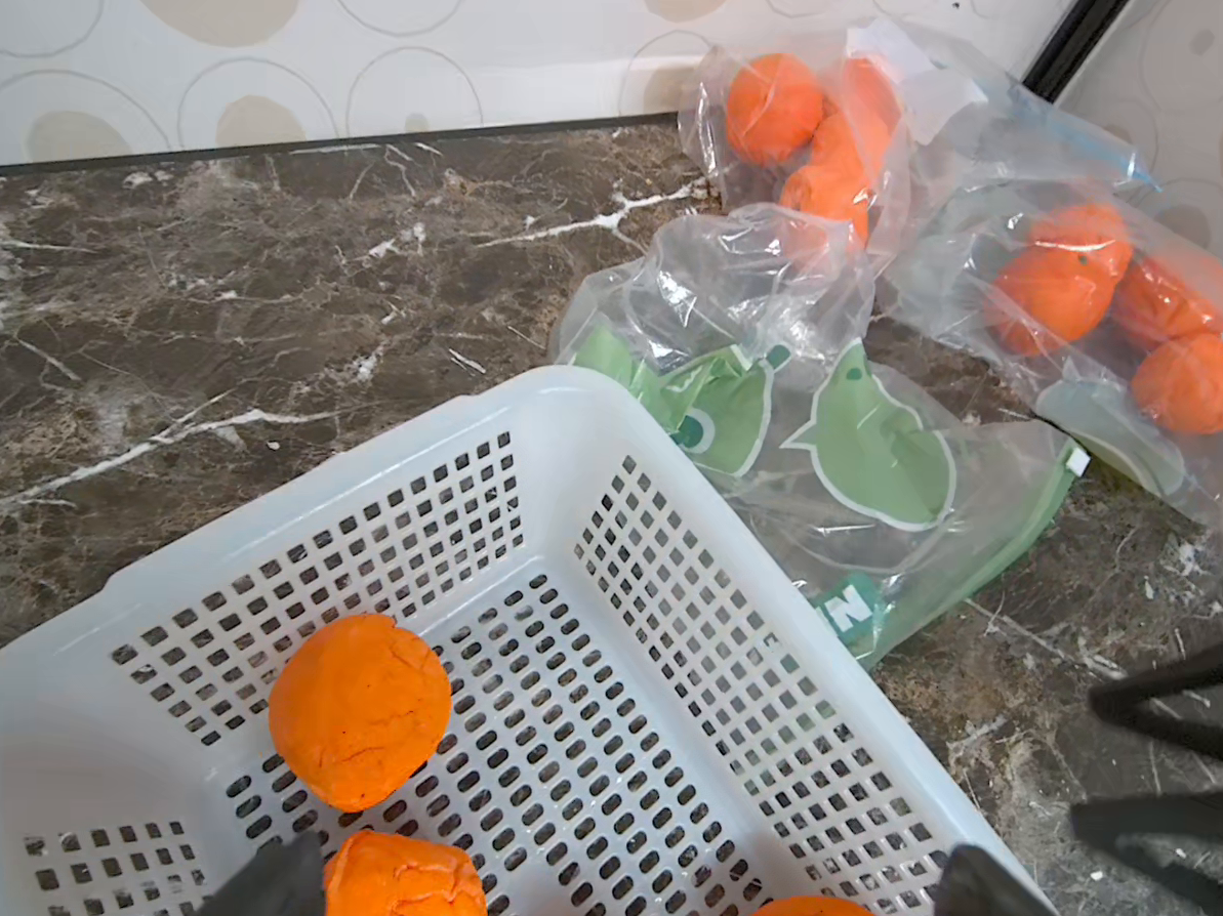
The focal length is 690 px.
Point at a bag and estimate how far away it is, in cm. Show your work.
Position in the image: (890, 502)
Opposite edges: (652, 242), (992, 577)
Size in the image = sqrt((992 - 652)**2 + (577 - 242)**2) = 477 px
Actual size ~ 24.6 cm
Distance = focal length * actual size / size in the image = 690 * 24.6 / 477 = 35.6 cm
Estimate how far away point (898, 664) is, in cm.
38.8
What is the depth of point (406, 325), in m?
0.431
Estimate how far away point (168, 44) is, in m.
0.440
